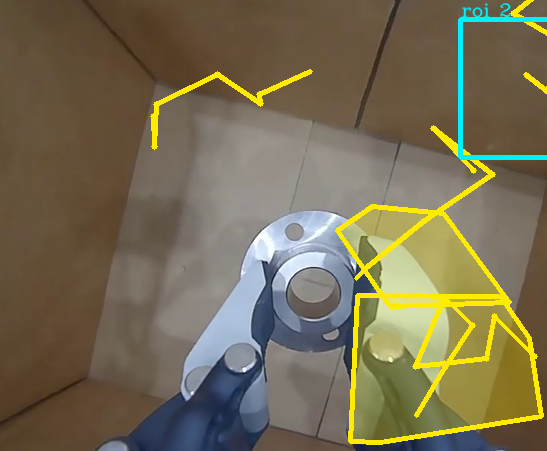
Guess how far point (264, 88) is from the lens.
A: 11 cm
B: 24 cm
B
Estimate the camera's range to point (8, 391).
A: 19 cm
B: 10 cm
A
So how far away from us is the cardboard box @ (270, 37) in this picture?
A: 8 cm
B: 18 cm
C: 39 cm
B
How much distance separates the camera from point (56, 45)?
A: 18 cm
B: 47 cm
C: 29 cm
A
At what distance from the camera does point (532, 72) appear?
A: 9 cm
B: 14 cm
B
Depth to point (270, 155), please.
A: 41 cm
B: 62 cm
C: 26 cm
C
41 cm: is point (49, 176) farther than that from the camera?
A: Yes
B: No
B
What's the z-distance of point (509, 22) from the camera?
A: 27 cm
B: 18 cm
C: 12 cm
C
